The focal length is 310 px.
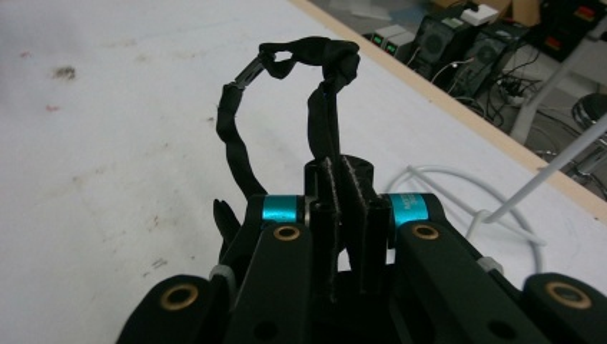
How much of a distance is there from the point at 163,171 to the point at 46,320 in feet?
0.389

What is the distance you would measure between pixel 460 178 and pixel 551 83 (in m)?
1.598

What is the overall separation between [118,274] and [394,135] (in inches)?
10.69

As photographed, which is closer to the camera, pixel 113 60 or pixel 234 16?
pixel 113 60

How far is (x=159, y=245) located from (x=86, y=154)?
0.109 m

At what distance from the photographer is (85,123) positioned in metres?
0.271

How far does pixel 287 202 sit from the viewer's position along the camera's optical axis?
88 mm

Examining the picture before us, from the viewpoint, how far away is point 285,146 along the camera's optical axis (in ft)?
0.957

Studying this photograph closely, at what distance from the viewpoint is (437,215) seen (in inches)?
3.23

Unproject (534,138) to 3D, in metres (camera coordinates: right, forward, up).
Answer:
(1.137, 1.516, 0.163)

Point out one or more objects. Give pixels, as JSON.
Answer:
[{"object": "black strap", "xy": [324, 121]}]

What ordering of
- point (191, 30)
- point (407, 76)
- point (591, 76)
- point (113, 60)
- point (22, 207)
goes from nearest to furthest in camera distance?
1. point (22, 207)
2. point (113, 60)
3. point (191, 30)
4. point (407, 76)
5. point (591, 76)

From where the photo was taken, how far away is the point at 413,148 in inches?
12.60

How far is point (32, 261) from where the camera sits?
0.191m

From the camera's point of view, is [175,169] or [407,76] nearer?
[175,169]

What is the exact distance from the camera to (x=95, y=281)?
19.0 cm

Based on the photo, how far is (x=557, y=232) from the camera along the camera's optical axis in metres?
0.276

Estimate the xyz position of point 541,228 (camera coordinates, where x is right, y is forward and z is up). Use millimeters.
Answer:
(214, 277, -51)
